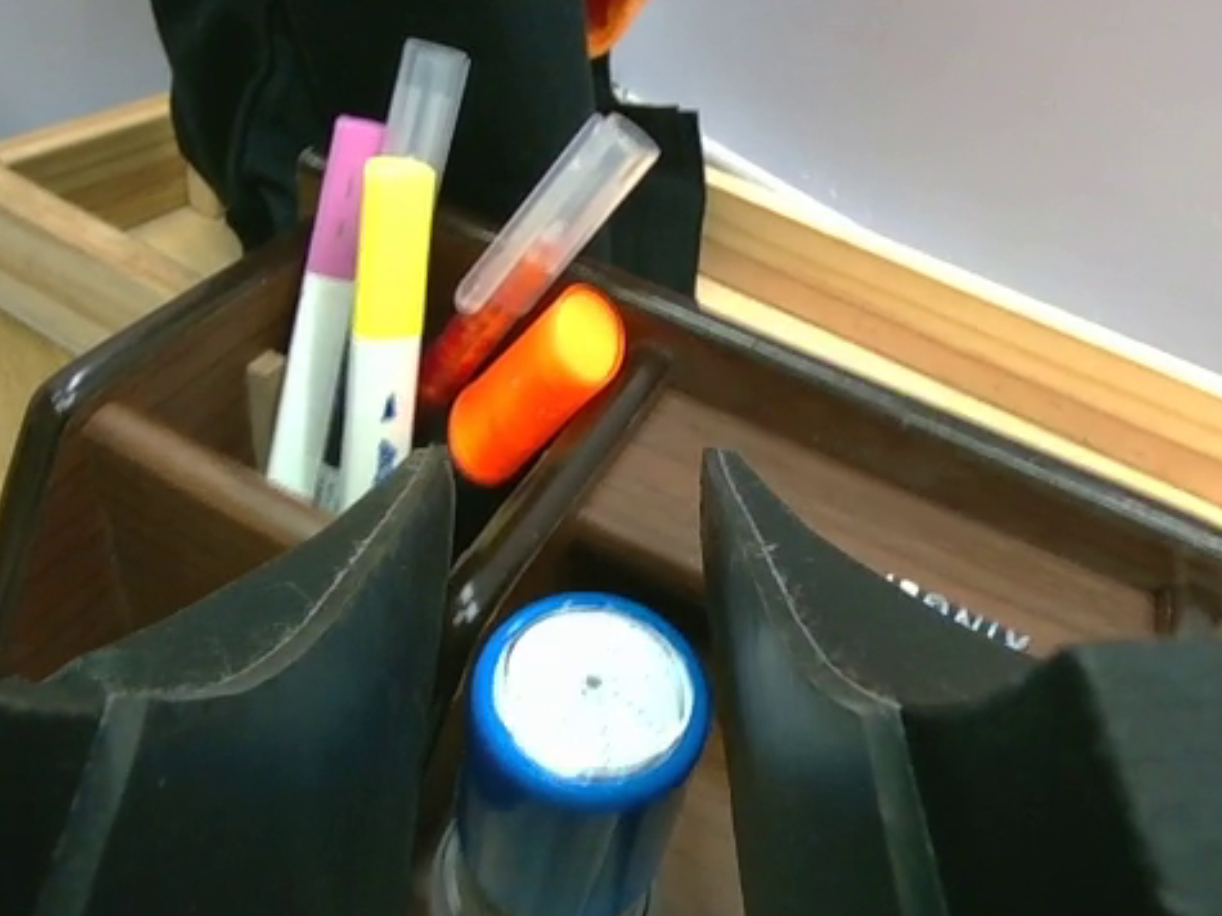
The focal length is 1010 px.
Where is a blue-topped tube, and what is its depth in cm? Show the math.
Location: (587, 683)
Edges: (466, 761), (680, 802)
Size in pixels = sqrt((680 - 466)**2 + (802 - 761)**2) = 218 px
Actual size ~ 2.3 cm
Distance from the camera = focal length * actual size / size in pixels = 1010 * 2.3 / 218 = 10.7 cm
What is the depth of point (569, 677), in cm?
11.0
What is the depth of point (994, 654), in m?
0.074
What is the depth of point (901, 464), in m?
0.178
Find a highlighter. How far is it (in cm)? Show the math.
Location: (397, 186)
Edges: (352, 332), (419, 338)
Size in pixels = sqrt((419 - 352)**2 + (338 - 332)**2) = 67 px
Actual size ~ 1.1 cm
Distance from the camera = focal length * actual size / size in pixels = 1010 * 1.1 / 67 = 16.6 cm
